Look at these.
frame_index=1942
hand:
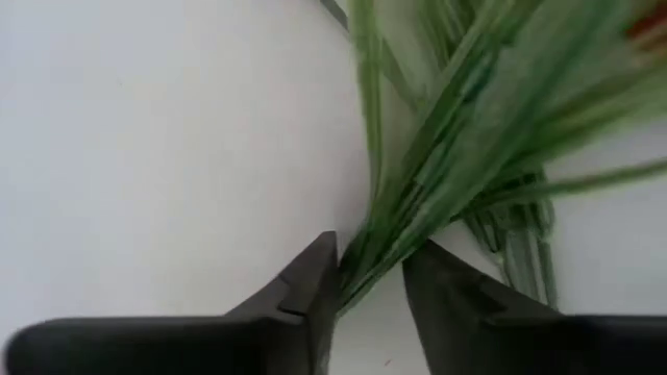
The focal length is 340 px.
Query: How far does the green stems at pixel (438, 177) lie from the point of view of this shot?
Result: 10.0 cm
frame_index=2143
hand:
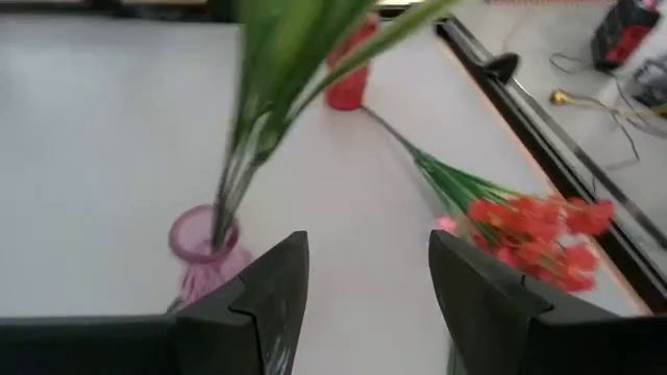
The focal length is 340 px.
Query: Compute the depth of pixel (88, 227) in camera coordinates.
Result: 29.9 cm
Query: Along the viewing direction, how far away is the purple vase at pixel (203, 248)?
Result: 18.4 cm
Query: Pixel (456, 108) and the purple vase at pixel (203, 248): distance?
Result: 40.4 cm
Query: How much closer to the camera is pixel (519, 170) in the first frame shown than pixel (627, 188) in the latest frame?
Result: 164.4 cm
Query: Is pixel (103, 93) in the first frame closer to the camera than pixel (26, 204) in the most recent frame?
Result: Yes
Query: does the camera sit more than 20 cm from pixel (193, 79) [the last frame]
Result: Yes
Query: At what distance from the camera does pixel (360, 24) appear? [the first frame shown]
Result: 10.4 cm
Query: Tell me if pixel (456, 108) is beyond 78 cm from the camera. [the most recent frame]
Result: No
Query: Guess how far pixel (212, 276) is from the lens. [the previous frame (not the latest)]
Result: 12.3 cm
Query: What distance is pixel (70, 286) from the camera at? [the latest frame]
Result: 26.5 cm
